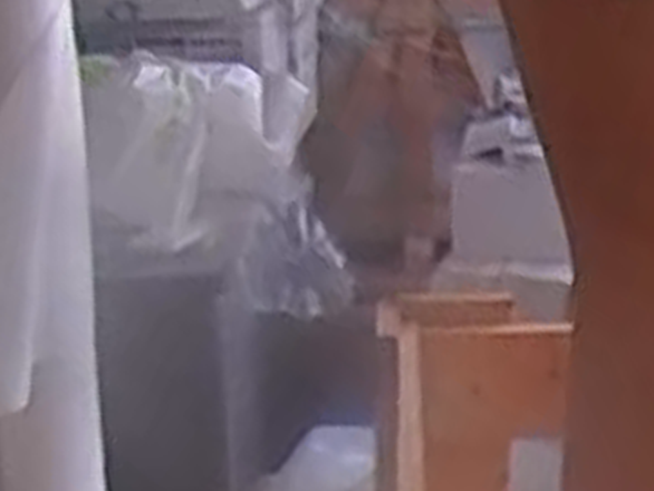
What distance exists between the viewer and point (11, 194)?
1558 millimetres

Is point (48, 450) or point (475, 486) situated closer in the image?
point (475, 486)

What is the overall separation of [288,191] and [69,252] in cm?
81.6

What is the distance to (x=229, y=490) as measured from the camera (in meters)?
2.286

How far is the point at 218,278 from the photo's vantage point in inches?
86.65

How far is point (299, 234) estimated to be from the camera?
244.8cm

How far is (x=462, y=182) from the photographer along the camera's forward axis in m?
2.647

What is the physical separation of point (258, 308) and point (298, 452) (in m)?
0.254

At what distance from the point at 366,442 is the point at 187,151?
56.0 cm

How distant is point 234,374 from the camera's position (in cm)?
228.1

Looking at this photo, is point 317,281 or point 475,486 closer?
point 475,486

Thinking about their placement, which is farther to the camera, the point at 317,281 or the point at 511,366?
the point at 317,281

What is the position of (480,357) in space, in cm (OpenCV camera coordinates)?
(10.3, 7.5, 96.2)

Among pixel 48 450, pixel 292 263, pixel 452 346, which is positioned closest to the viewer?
pixel 452 346

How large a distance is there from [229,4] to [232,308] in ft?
2.567

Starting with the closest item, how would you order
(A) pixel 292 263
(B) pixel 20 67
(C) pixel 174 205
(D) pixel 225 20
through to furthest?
(B) pixel 20 67
(C) pixel 174 205
(A) pixel 292 263
(D) pixel 225 20

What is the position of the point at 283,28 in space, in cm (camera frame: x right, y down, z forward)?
(-8.9, -44.3, 295.0)

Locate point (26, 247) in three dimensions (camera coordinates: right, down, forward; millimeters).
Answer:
(-328, 2, 1574)

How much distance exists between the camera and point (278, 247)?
2.377m

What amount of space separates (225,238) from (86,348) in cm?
52.4

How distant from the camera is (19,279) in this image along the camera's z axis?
157.1cm

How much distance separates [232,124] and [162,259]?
327mm

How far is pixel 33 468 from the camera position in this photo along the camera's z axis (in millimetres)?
1795
